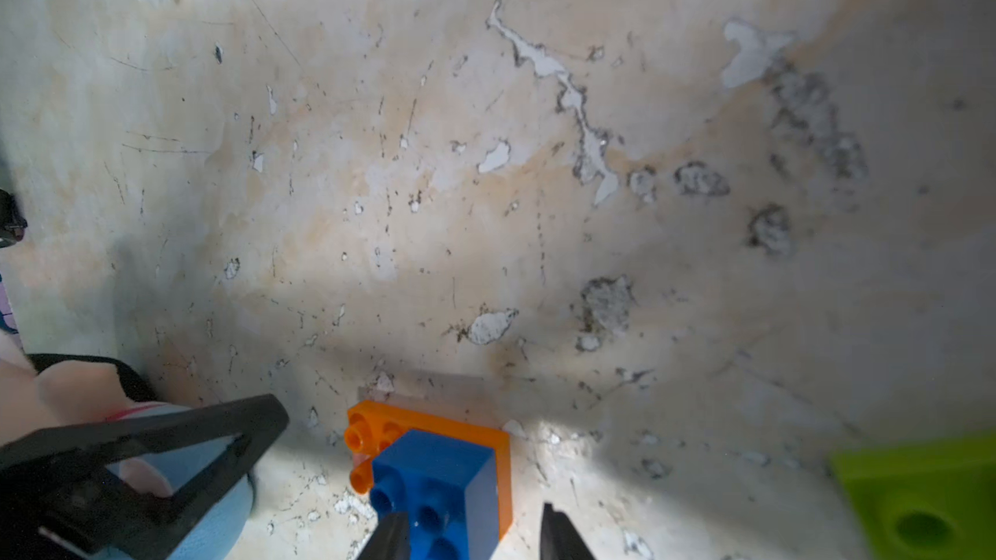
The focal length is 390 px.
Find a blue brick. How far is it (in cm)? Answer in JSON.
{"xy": [435, 474], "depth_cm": 10.2}
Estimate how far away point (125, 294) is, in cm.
25.5
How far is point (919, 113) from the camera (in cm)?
6.8
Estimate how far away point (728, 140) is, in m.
0.08
